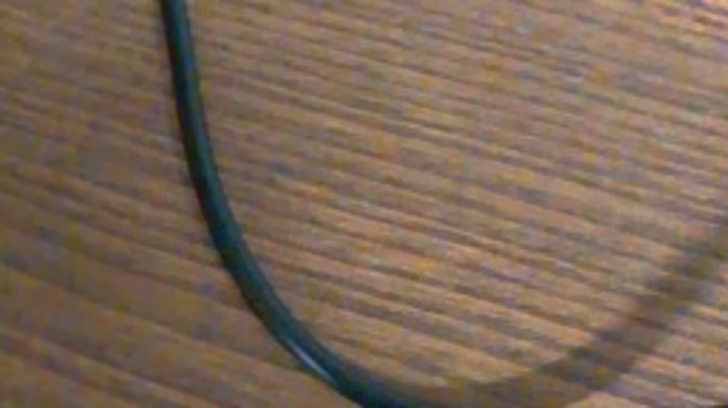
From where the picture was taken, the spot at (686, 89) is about 0.13 m away.
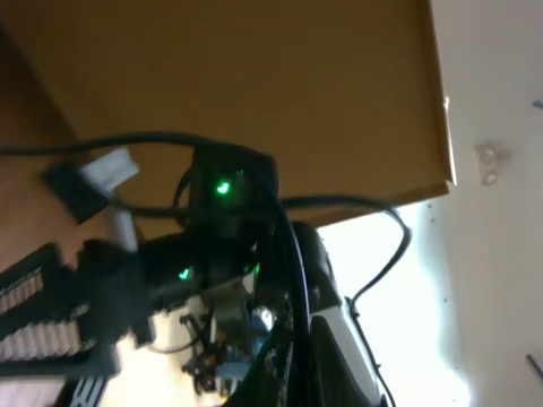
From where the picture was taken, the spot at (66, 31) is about 0.76 m away.
